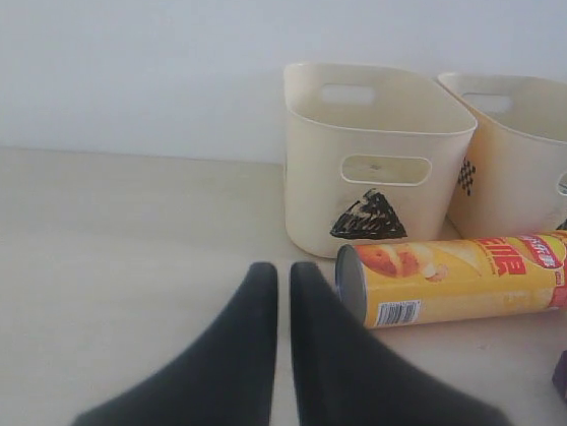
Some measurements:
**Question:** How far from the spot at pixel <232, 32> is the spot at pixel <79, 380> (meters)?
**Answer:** 0.43 m

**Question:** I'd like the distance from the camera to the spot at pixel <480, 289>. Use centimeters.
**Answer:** Maybe 39 cm.

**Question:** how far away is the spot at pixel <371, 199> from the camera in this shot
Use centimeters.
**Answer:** It's 46 cm away.

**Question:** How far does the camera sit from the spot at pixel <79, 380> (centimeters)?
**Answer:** The spot at pixel <79, 380> sits about 35 cm away.

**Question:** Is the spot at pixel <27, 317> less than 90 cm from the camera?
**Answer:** yes

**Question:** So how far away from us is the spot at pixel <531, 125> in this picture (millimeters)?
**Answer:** Somewhere near 645 mm.

